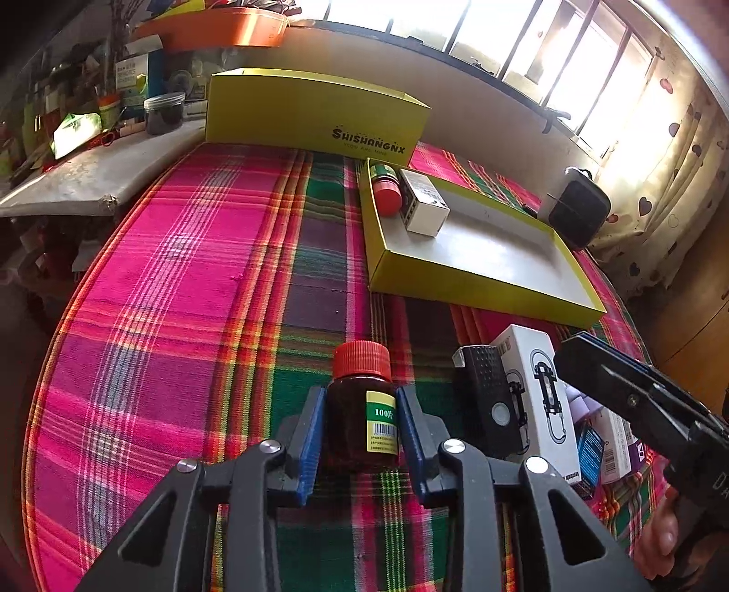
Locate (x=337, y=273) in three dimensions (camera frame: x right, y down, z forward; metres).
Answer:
(-0.016, -0.031, 0.184)

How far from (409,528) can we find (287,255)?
17.7 cm

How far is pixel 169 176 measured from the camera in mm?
203

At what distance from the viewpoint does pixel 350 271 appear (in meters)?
0.189

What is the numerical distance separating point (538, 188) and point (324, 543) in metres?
0.850

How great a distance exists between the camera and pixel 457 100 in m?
0.463

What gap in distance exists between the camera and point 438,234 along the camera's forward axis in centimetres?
24.6

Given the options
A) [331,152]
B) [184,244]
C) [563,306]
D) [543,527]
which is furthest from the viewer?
[331,152]

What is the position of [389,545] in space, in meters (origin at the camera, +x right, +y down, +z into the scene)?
(0.013, 0.104, 0.098)

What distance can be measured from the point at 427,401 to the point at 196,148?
1.181ft

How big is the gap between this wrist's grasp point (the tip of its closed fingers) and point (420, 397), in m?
0.038

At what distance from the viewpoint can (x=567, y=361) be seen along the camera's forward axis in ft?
0.285

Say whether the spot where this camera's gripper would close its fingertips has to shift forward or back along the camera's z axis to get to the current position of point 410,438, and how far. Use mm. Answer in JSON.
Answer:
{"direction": "back", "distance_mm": 44}

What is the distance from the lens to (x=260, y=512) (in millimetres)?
52

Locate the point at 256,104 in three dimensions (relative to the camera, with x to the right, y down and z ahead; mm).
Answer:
(-122, -251, 236)

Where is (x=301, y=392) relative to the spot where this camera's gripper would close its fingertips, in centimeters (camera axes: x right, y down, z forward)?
(-2.9, 0.1, 0.1)

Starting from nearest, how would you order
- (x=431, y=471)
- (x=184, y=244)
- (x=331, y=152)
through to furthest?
1. (x=431, y=471)
2. (x=184, y=244)
3. (x=331, y=152)

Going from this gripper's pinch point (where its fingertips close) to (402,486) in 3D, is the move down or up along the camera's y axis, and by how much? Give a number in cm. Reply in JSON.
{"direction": "down", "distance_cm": 4.5}

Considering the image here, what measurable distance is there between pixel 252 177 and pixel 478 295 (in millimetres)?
227

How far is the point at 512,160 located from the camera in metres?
0.555

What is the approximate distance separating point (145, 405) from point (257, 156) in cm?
27.3

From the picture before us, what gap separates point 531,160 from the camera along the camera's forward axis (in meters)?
0.542

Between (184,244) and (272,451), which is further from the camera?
(184,244)

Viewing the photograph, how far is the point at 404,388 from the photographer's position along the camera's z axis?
112 millimetres

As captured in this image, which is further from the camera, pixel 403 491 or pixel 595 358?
pixel 403 491

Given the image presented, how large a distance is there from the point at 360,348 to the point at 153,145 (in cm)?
39.8

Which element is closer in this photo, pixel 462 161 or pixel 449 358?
pixel 449 358
